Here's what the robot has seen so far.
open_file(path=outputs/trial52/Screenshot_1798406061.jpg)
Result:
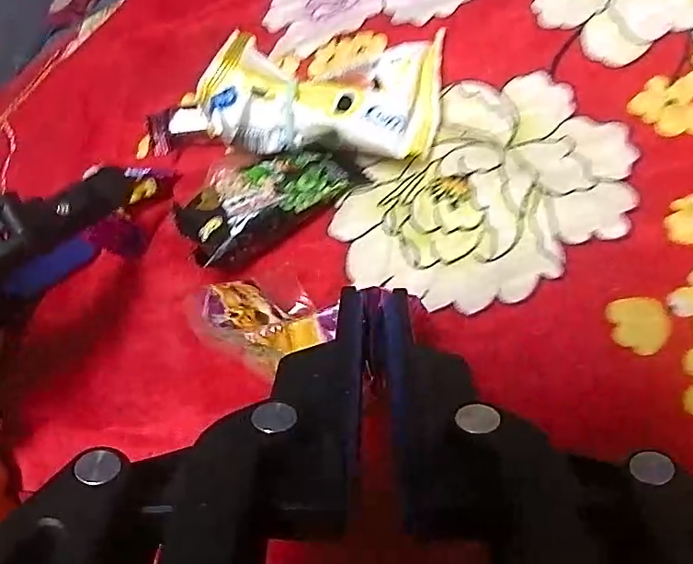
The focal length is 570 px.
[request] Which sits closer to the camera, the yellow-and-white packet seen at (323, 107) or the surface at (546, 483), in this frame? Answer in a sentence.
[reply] The nearer one is the surface at (546, 483).
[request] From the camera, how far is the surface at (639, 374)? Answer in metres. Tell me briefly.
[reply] Maybe 0.126 metres.
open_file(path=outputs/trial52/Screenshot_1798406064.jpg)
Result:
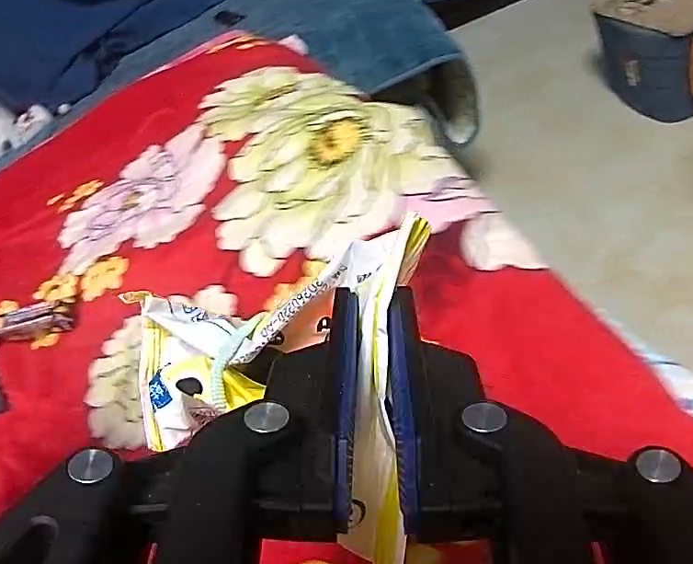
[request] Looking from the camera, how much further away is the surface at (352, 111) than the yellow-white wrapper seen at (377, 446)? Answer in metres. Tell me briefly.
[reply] About 0.235 metres further away.
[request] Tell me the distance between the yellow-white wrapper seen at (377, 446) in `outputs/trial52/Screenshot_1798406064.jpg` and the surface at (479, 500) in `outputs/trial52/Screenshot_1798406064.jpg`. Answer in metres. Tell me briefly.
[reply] 0.041 metres
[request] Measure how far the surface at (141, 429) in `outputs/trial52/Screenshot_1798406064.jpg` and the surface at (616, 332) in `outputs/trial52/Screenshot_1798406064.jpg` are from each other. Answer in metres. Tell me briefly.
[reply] Best guess: 0.217 metres.
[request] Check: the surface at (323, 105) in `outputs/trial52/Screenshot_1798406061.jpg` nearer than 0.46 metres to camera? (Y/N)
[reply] Y
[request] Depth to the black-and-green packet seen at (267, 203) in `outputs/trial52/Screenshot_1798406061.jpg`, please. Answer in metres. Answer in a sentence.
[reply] It's roughly 0.213 metres from the lens.
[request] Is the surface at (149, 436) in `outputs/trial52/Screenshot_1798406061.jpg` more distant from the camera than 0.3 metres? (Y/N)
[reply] N
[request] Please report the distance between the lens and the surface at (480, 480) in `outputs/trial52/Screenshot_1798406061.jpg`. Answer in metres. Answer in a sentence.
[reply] It's 0.075 metres away.
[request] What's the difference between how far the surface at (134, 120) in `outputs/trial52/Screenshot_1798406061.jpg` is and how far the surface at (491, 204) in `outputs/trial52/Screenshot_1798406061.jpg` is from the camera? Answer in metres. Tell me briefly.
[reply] 0.153 metres behind.
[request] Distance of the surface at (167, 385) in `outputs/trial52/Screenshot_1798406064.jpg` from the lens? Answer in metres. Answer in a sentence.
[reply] I'd estimate 0.152 metres.
